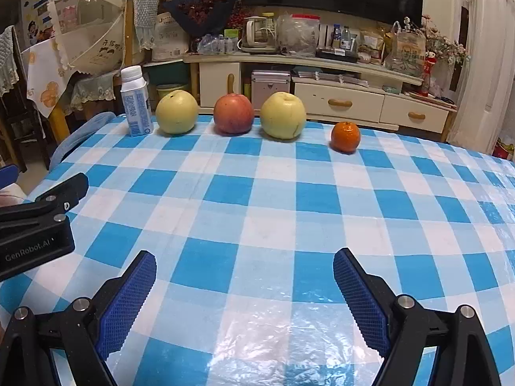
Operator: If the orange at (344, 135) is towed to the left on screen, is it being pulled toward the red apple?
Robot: Yes
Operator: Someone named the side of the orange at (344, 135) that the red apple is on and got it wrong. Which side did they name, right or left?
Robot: Right
